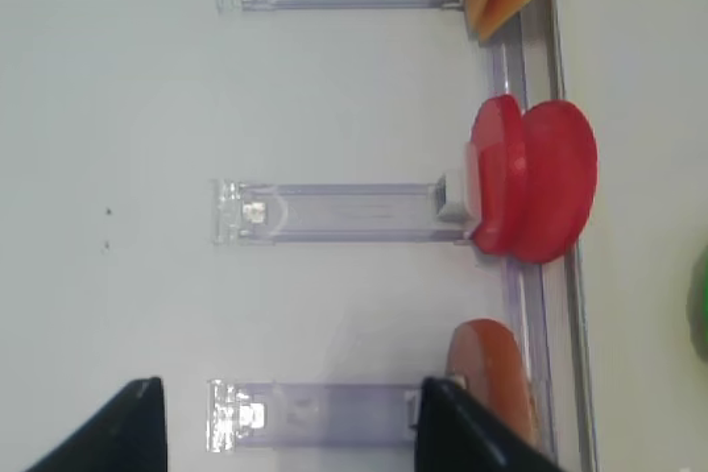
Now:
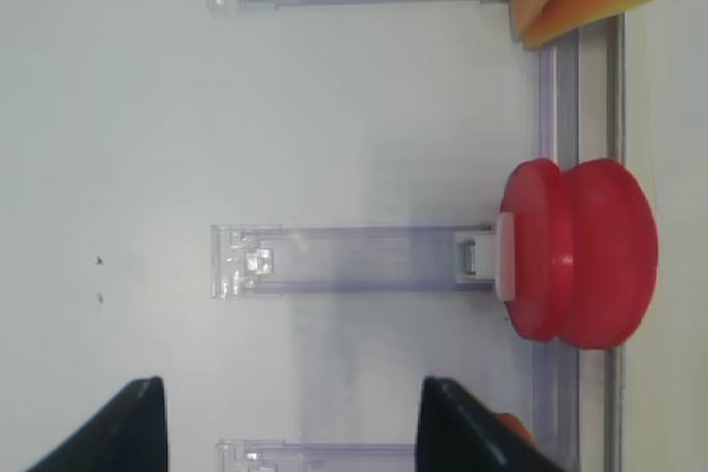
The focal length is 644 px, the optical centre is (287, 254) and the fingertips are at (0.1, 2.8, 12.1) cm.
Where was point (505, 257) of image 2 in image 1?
[471, 183]
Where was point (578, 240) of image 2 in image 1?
[532, 164]
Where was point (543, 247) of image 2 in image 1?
[502, 170]
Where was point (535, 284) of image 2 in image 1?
[497, 205]
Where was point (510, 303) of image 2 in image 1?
[477, 230]
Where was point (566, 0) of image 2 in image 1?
out of view
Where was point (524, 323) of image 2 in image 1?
[487, 242]
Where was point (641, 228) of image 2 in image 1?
[585, 148]
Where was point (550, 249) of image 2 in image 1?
[507, 170]
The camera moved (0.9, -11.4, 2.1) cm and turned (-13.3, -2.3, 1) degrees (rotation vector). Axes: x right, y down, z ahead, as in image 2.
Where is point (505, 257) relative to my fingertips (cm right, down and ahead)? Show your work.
Match in image 1: (471, 183)
Lens distortion: small
With the camera's turn undone = (471, 183) rotated by (13.3, 2.3, -1) degrees = (508, 19)
Shift in y = 19 - 257 = -238 px
Pixels from centre = 19 - 254 = -235 px
Depth = (focal length * move down - pixels from centre * move ahead) / shift = (644 * (-11.4) - (-235) * 2.1) / (-238) = (-7341.6 - (-493.5)) / (-238) = -6848.1 / (-238) = 28.8 cm
Right of the camera = (x - centre x) * depth / focal length = (505 - 287) * 28.8 / 644 = 9.7 cm
Down from the camera = (y - centre y) * depth / focal length = (257 - 254) * 28.8 / 644 = 0.1 cm
Offset = (right, down, depth) - fingertips = (9.7, 0.1, 28.8) - (0.1, 2.8, 12.1) = (9.6, -2.7, 16.7) cm
Between the fingers? no
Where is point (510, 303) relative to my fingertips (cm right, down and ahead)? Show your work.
Match in image 1: (477, 230)
Lens distortion: small
With the camera's turn undone = (477, 230) rotated by (13.3, 2.3, -1) degrees = (511, 71)
Shift in y = 71 - 303 = -232 px
Pixels from centre = 71 - 254 = -183 px
Depth = (focal length * move down - pixels from centre * move ahead) / shift = (644 * (-11.4) - (-183) * 2.1) / (-232) = (-7341.6 - (-384.3)) / (-232) = -6957.3 / (-232) = 30.0 cm
Right of the camera = (x - centre x) * depth / focal length = (510 - 287) * 30.0 / 644 = 10.4 cm
Down from the camera = (y - centre y) * depth / focal length = (303 - 254) * 30.0 / 644 = 2.3 cm
Offset = (right, down, depth) - fingertips = (10.4, 2.3, 30.0) - (0.1, 2.8, 12.1) = (10.3, -0.5, 17.9) cm
Between the fingers? no
